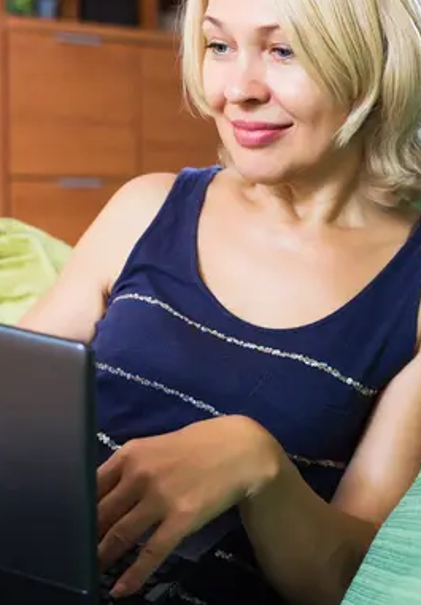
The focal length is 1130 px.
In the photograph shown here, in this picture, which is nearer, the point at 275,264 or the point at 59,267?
the point at 275,264

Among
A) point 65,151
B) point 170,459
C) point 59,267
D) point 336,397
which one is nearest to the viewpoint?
point 170,459

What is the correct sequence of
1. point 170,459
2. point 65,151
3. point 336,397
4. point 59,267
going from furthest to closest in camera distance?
point 65,151
point 59,267
point 336,397
point 170,459

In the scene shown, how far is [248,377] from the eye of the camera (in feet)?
3.35

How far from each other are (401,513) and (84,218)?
2896mm

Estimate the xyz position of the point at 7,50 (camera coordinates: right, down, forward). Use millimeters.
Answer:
(-610, -758, 3397)

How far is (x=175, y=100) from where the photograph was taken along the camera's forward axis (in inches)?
148

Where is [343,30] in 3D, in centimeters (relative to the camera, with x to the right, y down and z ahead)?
(12, -24, 101)

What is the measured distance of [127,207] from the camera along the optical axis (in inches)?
47.5

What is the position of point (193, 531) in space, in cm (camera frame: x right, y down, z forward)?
(-1, 16, 79)

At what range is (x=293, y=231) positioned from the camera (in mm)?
1141

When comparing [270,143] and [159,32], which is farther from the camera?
[159,32]

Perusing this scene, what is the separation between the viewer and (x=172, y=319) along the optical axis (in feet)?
3.55

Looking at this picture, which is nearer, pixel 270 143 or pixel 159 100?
pixel 270 143

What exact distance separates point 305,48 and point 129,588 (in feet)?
1.65

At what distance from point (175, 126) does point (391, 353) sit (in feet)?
9.34

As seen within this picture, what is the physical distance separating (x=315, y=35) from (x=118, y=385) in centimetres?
37

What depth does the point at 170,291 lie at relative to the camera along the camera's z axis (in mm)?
1118

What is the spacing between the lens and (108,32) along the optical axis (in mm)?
3585

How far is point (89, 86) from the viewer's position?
358 cm

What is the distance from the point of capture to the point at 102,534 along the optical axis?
2.61 ft

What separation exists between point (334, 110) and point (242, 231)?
17 centimetres

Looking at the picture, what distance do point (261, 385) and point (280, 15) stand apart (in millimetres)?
331
